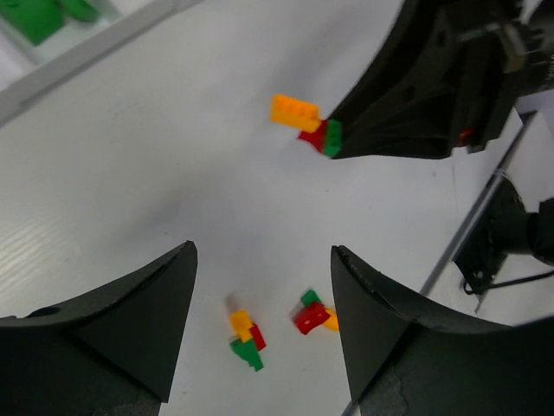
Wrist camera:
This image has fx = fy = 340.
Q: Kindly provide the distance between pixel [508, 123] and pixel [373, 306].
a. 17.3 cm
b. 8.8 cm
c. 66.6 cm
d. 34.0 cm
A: c. 66.6 cm
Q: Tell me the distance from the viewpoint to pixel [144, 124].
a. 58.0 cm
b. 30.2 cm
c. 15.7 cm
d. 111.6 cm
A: b. 30.2 cm
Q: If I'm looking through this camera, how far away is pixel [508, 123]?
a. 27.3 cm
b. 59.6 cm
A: b. 59.6 cm
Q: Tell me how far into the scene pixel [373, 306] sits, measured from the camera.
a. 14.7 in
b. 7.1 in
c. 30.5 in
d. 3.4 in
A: d. 3.4 in
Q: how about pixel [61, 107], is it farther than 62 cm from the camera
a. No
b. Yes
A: a. No
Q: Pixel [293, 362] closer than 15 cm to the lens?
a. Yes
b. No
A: b. No
